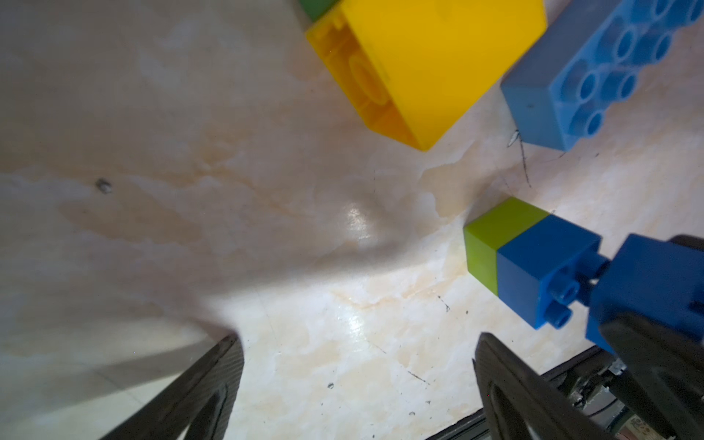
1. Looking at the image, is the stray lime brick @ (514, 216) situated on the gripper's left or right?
right
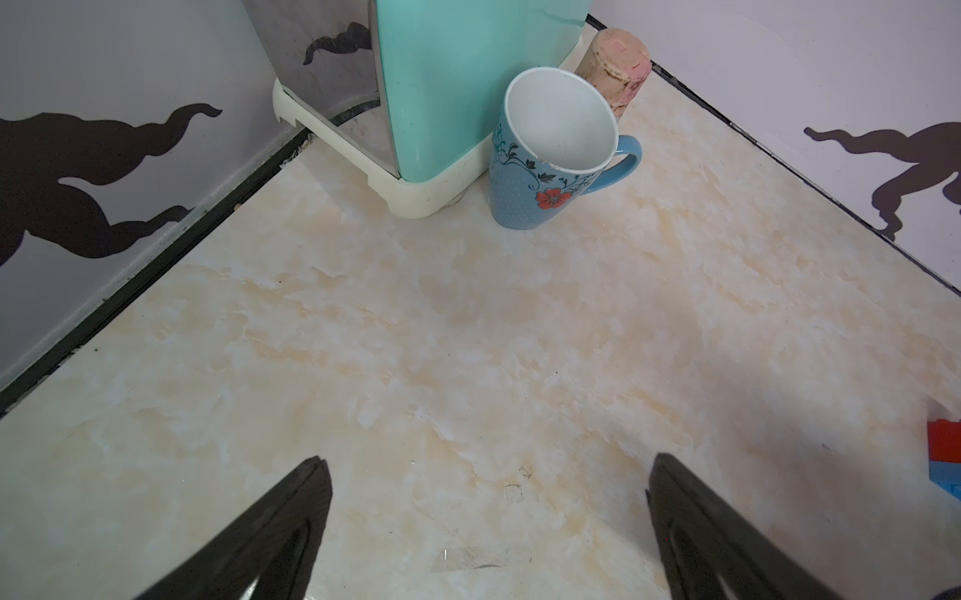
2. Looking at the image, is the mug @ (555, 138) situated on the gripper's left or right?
right
